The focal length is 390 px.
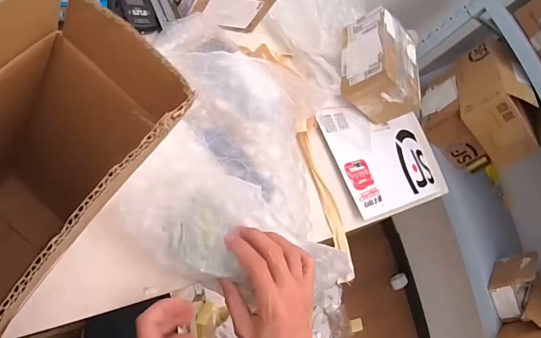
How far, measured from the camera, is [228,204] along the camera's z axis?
1.432 feet

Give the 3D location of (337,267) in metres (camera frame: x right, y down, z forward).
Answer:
(0.088, 0.120, 0.480)

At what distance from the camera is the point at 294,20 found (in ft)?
2.56

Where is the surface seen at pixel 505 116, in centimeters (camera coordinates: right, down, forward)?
(58.9, -15.0, 83.7)

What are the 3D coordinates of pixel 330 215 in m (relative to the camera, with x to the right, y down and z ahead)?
(0.097, 0.072, 0.624)

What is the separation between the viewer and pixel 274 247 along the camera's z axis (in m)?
0.41

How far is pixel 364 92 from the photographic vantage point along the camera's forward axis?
2.244ft

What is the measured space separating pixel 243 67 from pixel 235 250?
10.94 inches

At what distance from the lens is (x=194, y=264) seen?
14.59 inches

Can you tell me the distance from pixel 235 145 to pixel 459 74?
819mm

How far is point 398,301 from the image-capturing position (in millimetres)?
1687

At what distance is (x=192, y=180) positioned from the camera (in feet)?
1.40

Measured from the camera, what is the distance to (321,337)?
3.916 ft

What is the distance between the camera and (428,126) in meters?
1.07

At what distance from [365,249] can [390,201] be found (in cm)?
108.7
